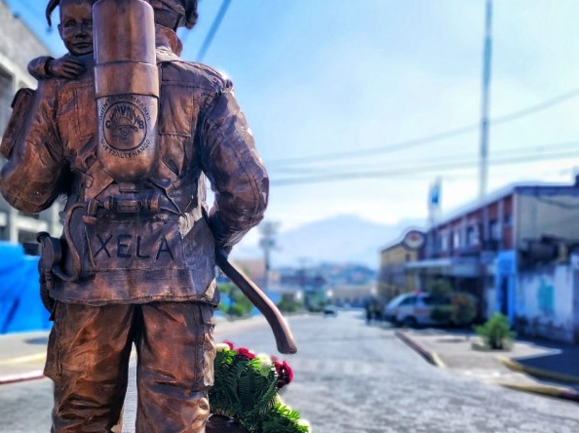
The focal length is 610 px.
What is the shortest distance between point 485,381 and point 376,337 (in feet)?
31.0

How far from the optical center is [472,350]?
51.7 ft

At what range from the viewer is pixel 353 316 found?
42152 mm

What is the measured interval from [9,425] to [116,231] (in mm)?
5352

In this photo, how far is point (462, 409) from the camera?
8.35m

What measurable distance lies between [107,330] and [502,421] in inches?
263

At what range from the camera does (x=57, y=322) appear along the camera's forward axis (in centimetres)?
227

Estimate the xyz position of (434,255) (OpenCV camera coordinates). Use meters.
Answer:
(9.24, 2.59, 40.24)

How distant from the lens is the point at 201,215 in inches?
96.6

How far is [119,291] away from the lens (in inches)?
85.5

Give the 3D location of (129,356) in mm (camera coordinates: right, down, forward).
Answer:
(-641, 558, 2381)

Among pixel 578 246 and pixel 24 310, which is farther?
pixel 578 246

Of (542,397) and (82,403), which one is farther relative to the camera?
(542,397)

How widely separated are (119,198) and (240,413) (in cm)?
126

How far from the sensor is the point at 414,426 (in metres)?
7.10

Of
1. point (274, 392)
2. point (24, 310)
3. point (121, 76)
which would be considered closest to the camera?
point (121, 76)

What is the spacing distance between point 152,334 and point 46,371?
439mm

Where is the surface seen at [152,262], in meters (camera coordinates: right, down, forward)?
(-0.50, 0.17, 2.20)

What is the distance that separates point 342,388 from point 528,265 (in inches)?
636

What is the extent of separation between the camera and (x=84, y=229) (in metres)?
2.27

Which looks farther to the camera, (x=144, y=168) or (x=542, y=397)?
(x=542, y=397)

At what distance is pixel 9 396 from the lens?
8308 mm

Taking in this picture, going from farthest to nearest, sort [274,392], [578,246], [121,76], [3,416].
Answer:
[578,246], [3,416], [274,392], [121,76]
